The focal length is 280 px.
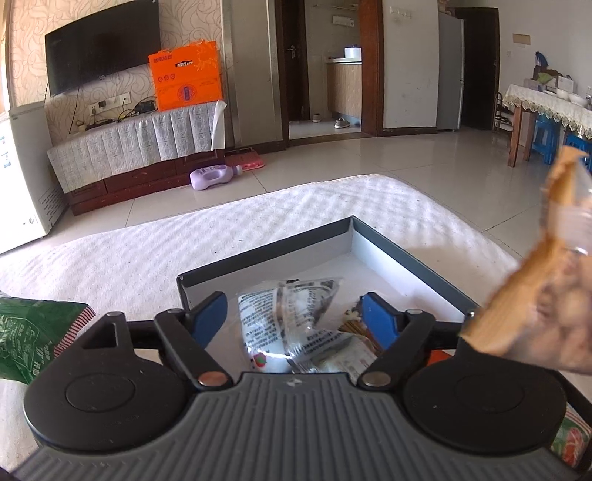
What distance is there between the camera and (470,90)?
10.088ft

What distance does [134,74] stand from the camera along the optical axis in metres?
1.51

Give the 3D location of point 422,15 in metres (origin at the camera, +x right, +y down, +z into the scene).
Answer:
(1.282, -2.193, 1.928)

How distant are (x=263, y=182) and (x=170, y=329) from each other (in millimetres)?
1596

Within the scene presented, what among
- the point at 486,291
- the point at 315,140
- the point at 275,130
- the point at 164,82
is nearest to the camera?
the point at 486,291

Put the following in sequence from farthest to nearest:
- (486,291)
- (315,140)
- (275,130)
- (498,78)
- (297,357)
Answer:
(498,78)
(315,140)
(275,130)
(486,291)
(297,357)

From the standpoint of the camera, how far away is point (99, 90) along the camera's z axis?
1.44 metres

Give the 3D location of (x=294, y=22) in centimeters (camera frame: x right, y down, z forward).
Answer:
(-2.0, -255.0, 266.8)

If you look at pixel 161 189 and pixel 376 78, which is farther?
pixel 376 78

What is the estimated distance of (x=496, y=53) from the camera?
2.54 m

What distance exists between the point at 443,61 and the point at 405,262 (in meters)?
3.23

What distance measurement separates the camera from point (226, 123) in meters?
1.95

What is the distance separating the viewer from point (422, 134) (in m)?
2.65

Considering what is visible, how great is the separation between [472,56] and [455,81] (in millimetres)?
1149

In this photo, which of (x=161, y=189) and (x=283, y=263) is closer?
(x=283, y=263)

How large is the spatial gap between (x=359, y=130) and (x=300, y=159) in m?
1.13

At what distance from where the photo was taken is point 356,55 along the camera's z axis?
2557 mm

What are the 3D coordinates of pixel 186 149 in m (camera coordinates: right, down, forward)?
(-0.679, -0.509, 1.571)

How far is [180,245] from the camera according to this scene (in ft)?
1.03

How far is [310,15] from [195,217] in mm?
3530

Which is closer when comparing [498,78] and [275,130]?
[275,130]

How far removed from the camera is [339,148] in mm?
2190

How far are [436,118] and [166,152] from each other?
275.3 cm
